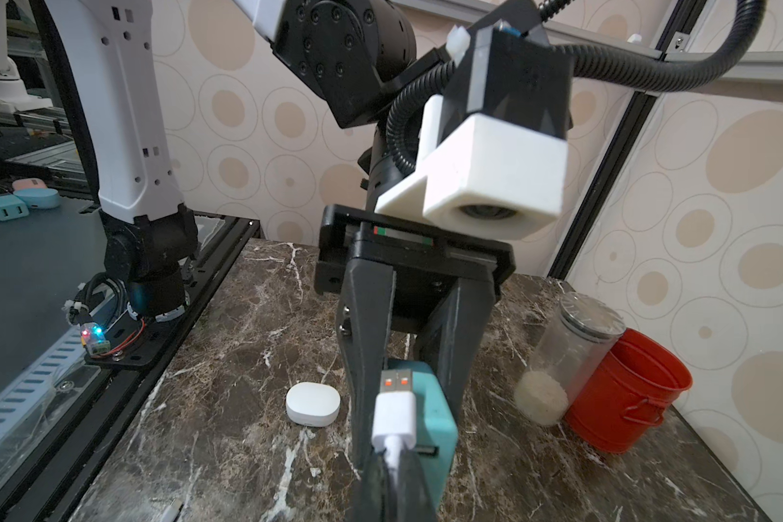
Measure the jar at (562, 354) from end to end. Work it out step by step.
True size ≈ 16.1 cm
Edges: (521, 412), (601, 301)
Size in pixels = √((601 - 521)² + (412 - 301)²) = 137 px
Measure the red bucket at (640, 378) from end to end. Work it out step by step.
True size ≈ 14.4 cm
Edges: (590, 443), (665, 348)
Size in pixels = √((665 - 590)² + (443 - 348)²) = 121 px
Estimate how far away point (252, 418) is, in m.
0.36
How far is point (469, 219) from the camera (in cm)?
10.1
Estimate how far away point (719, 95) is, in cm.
50.9
